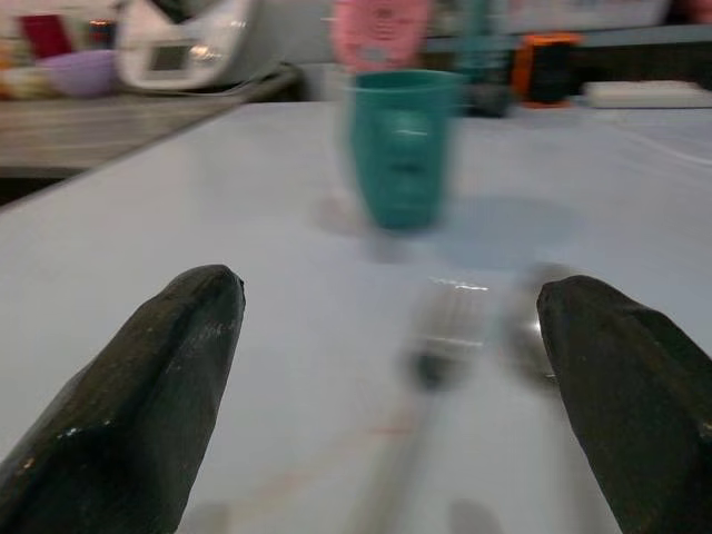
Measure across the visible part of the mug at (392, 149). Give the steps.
True size ≈ 5.8 cm
Edges: (350, 149), (448, 149)
Size in the image = 448 − 350 = 98 px
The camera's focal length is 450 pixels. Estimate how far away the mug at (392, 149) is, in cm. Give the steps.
Depth = focal length × true size ÷ size in the image = 450 × 5.8 ÷ 98 = 26.6 cm
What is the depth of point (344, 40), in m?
0.63
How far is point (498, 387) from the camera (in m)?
0.18
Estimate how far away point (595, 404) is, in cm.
7.9
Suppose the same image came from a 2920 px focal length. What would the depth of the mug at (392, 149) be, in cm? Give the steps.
Depth = focal length × true size ÷ size in the image = 2920 × 5.8 ÷ 98 = 172.8 cm
